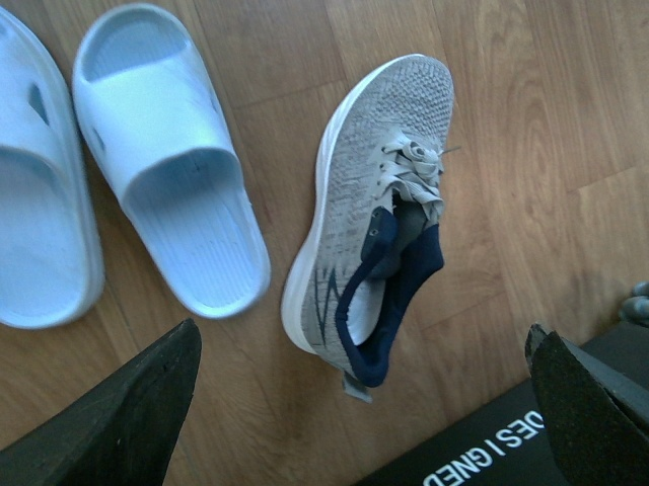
Prompt: Tell me the distance from the camera to the wood floor near (537, 153). Give it in inches. Answer in JSON.
Response: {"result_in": 16.4}

Prompt: How far is the spot at pixel (516, 241) from where the picture was taken? Give it in inches. Answer in JSON.
Response: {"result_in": 16.6}

Prompt: Tell me how far into the scene the spot at pixel (142, 18) sits, measured from the camera. Give it in inches. Answer in JSON.
Response: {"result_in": 11.1}

